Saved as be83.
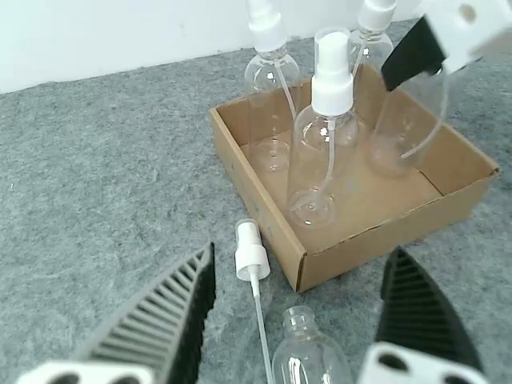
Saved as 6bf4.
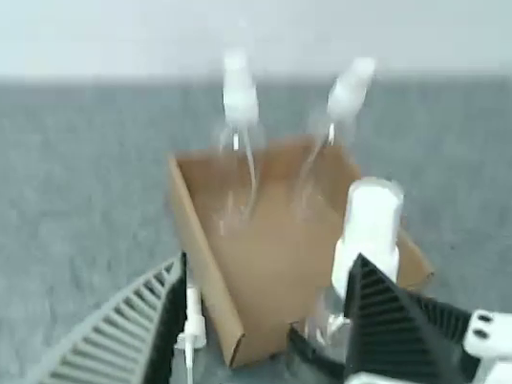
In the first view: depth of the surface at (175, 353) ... 8.5 centimeters.
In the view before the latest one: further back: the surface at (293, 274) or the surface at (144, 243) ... The surface at (144, 243).
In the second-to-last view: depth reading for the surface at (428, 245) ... 30.8 centimeters.
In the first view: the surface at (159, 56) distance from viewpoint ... 50.5 centimeters.
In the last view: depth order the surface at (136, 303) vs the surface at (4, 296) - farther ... The surface at (4, 296).
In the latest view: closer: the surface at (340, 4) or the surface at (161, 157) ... The surface at (161, 157).
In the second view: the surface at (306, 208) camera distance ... 42.6 centimeters.
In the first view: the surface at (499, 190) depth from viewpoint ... 33.7 centimeters.
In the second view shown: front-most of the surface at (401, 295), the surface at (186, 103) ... The surface at (401, 295).
